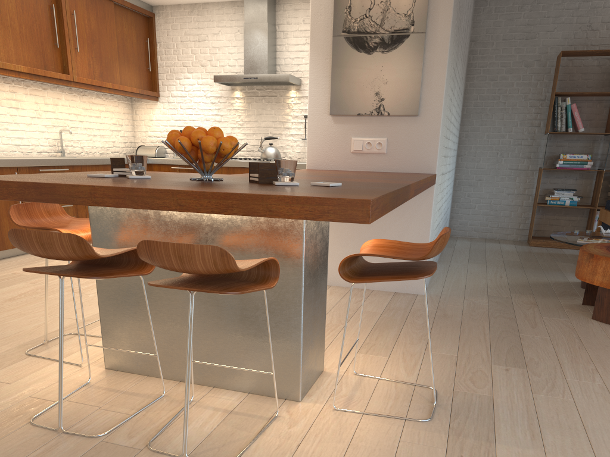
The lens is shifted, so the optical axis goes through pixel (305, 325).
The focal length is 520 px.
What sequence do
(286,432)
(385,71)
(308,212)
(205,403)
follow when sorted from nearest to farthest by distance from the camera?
(308,212)
(286,432)
(205,403)
(385,71)

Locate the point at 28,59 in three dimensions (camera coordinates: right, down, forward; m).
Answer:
(-2.74, -2.64, 5.15)

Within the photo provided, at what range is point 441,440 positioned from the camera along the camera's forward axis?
2009mm

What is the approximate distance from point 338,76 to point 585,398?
276 cm

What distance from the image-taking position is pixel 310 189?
1884 mm

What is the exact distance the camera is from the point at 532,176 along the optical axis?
21.6 ft

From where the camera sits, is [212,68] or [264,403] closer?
[264,403]

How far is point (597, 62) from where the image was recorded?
6023mm

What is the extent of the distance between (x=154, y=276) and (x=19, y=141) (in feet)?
14.6

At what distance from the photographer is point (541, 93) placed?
20.6 ft

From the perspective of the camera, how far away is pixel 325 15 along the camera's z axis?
3710 millimetres

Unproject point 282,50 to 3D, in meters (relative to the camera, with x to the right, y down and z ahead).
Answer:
(-0.28, -3.43, 6.48)

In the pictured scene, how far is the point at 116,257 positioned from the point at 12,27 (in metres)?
4.28

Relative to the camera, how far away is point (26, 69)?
199 inches

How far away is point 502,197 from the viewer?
22.2 ft

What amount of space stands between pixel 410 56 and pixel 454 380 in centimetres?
238

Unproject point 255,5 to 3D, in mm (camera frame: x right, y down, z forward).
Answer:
(-580, -3783, 6130)

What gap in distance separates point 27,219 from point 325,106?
2297mm

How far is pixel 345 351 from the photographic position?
9.44 feet

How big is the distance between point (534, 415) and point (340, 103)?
2.68 metres

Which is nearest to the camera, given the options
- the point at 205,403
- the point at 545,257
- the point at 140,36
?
the point at 205,403

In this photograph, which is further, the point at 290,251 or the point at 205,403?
the point at 205,403

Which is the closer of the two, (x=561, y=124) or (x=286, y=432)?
(x=286, y=432)
